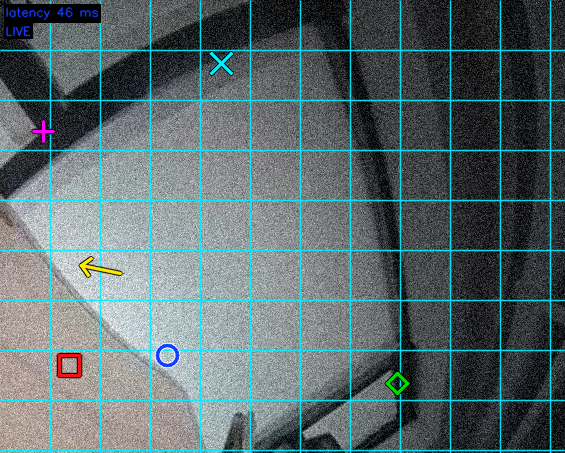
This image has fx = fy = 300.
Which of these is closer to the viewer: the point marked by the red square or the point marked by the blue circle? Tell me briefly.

The point marked by the red square, by the look of it.

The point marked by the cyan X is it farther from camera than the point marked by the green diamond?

Nope

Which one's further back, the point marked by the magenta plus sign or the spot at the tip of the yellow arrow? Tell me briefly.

The spot at the tip of the yellow arrow is further.

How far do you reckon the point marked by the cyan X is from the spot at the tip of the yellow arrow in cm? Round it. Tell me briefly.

Close to 76 centimetres.

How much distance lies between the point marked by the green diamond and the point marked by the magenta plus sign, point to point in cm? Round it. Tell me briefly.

I get 215 centimetres.

